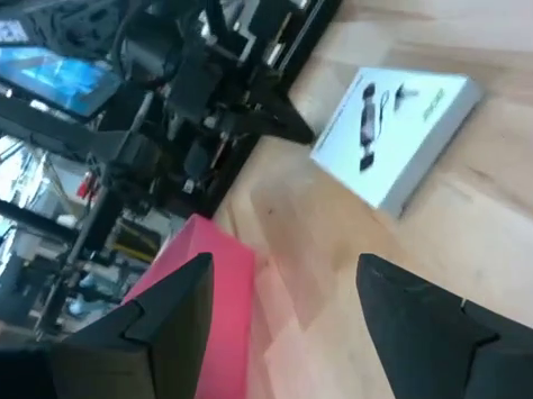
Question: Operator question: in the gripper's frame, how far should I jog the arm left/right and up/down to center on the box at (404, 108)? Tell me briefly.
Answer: Shift 82 mm right and 36 mm up.

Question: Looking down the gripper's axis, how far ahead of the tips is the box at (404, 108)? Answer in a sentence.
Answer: Only counting the approach direction, the box at (404, 108) is forward of the fingertip plane by 135 mm.

